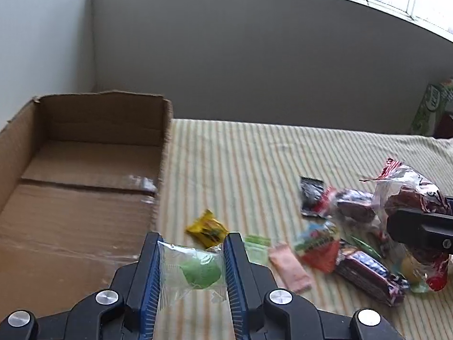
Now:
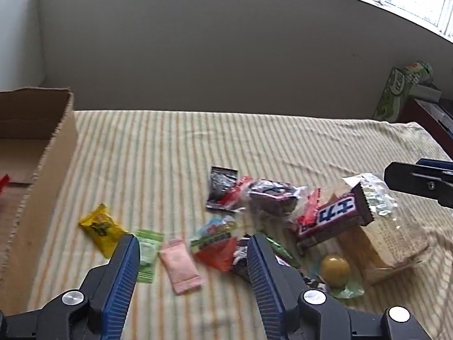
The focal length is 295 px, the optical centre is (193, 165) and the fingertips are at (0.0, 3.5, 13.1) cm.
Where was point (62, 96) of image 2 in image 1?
[155, 102]
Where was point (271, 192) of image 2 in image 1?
[359, 200]
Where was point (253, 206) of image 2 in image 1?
[341, 213]
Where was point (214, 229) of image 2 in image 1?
[317, 234]
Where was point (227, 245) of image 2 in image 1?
[331, 248]
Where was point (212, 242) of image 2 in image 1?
[317, 245]
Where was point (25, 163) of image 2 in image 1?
[114, 168]
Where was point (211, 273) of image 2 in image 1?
[316, 274]
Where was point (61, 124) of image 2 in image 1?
[168, 131]
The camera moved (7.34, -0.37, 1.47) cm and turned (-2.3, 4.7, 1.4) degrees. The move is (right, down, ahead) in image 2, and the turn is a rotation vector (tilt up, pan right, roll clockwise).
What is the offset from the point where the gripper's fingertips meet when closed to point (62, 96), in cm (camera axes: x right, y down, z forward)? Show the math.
In image 1: (155, 102)
Lens distortion: too large to triangulate
Depth by eye ~ 29.1 cm
Right of the camera ~ -14.2 cm
Down from the camera ~ -7.5 cm
Offset = (right, down, depth) - fingertips = (-14.2, -7.5, 29.1) - (0.0, 3.5, 13.1) = (-14.2, -11.0, 16.0) cm
Would closing now pinch that exact spot? no
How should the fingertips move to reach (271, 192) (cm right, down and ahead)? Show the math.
In image 1: (359, 200)
Lens distortion: too large to triangulate
Depth by eye ~ 25.5 cm
Right of the camera ~ 6.9 cm
Down from the camera ~ 2.4 cm
Offset = (right, down, depth) - fingertips = (6.9, 2.4, 25.5) - (0.0, 3.5, 13.1) = (6.9, -1.1, 12.4) cm
Would closing now pinch that exact spot? no
